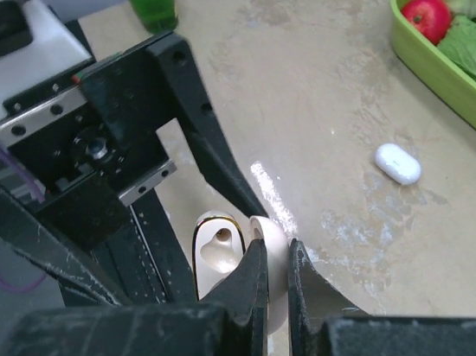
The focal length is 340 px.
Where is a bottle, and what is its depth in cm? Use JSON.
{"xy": [155, 9], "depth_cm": 51.7}
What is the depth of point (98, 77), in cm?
17.5
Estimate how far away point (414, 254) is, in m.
0.430
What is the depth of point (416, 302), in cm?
40.8
